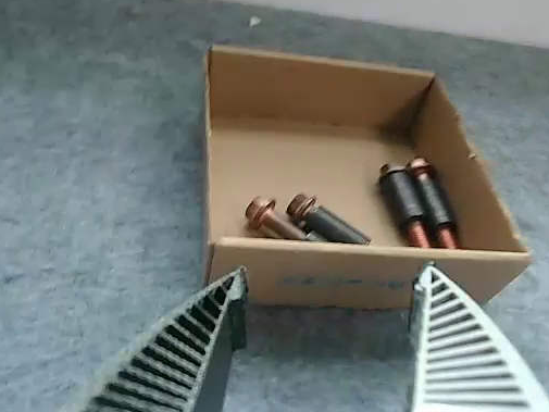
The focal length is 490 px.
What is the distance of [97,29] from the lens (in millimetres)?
373

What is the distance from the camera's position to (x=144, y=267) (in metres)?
0.245

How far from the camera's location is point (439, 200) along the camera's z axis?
0.966ft

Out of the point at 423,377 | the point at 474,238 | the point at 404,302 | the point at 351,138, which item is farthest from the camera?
the point at 351,138

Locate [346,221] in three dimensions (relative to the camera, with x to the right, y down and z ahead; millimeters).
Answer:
(42, 9, 289)

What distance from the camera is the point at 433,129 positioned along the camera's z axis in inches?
12.73

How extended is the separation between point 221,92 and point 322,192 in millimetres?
90

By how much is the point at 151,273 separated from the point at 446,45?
36.2 cm

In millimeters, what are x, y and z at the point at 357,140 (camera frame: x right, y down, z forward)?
(57, -45, 341)

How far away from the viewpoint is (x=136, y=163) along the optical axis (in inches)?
11.47

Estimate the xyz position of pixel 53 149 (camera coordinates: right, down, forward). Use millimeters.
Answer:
(-128, -33, 286)

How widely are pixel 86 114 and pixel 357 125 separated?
0.593 ft

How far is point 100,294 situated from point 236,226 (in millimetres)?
78

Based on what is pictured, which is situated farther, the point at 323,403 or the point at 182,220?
the point at 182,220

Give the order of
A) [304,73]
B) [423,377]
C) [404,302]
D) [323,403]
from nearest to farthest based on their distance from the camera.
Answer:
[423,377], [323,403], [404,302], [304,73]

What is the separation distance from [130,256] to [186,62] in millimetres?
179

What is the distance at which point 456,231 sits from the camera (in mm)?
289

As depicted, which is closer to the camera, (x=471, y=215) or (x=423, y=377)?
(x=423, y=377)

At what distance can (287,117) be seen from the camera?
0.335 metres

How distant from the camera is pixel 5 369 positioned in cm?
20.1

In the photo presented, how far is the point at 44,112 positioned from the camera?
1.001ft

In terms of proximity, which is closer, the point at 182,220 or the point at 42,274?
the point at 42,274

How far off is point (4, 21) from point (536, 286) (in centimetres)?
39.9
